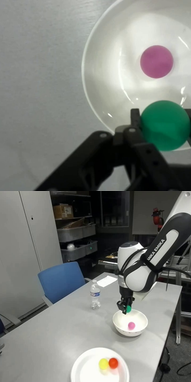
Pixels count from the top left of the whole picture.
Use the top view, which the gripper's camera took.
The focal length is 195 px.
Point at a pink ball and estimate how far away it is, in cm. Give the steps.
Pixel: (156, 61)
Opposite edges: (149, 46), (164, 76)
Span in pixels = sqrt((164 - 149)^2 + (76 - 46)^2) = 34 px
Real span: about 3.9 cm
Distance = focal length * real span / span in pixels = 195 * 3.9 / 34 = 22.4 cm
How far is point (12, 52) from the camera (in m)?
0.293
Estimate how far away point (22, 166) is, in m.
0.386
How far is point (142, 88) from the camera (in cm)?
26.3
